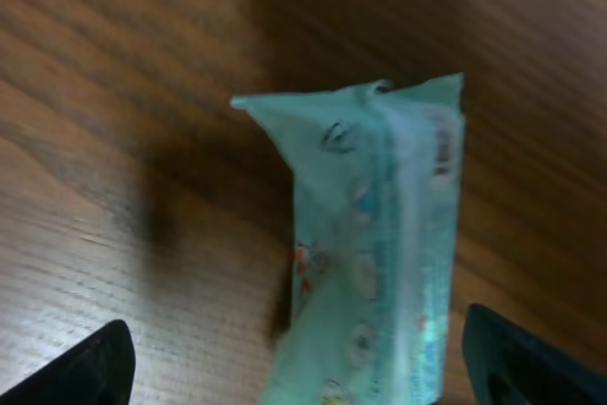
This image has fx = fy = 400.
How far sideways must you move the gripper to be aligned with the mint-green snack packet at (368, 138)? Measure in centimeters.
2.0 centimeters to the right.
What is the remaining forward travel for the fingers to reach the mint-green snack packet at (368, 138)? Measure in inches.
That'd be 1.0 inches.
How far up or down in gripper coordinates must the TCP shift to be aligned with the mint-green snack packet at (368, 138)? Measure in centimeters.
Go 4.5 centimeters up.
